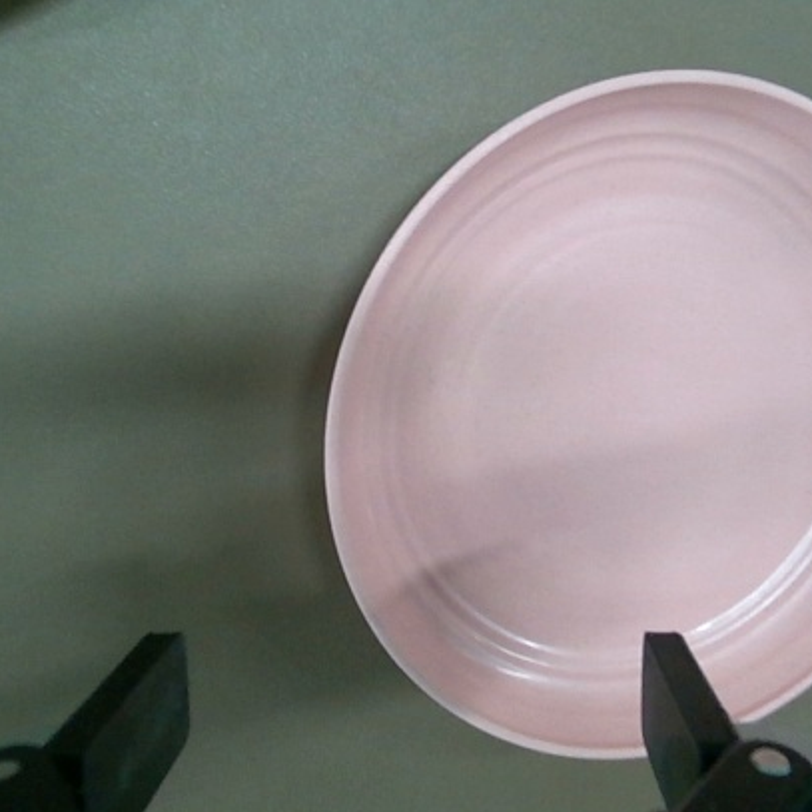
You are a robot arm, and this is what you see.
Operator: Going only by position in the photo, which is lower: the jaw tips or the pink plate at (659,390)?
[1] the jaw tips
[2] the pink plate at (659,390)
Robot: [1] the jaw tips
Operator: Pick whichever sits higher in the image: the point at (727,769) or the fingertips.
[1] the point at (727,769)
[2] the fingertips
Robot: [2] the fingertips
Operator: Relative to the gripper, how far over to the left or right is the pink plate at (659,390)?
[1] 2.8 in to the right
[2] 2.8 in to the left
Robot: [1] 2.8 in to the right
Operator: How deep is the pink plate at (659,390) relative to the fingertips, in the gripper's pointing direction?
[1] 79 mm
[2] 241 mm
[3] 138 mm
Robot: [1] 79 mm
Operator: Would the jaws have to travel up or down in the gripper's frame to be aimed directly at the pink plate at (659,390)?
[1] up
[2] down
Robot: [1] up
